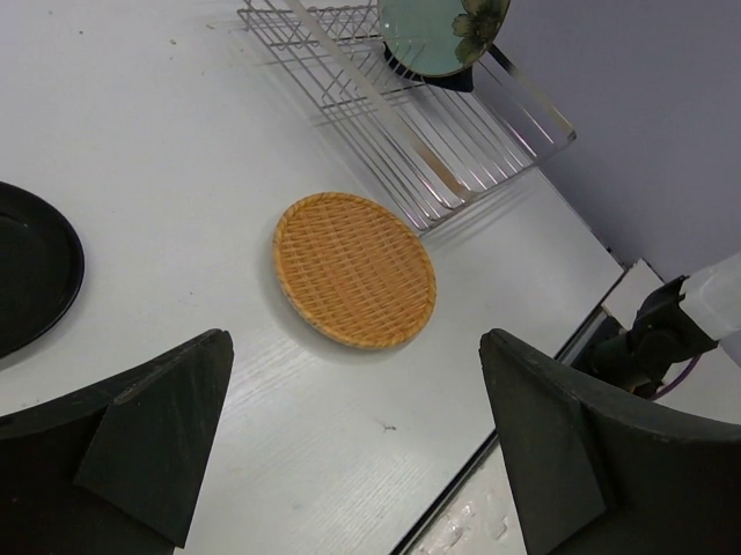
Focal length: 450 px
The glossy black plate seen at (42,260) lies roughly 29.9 centimetres from the fingertips.
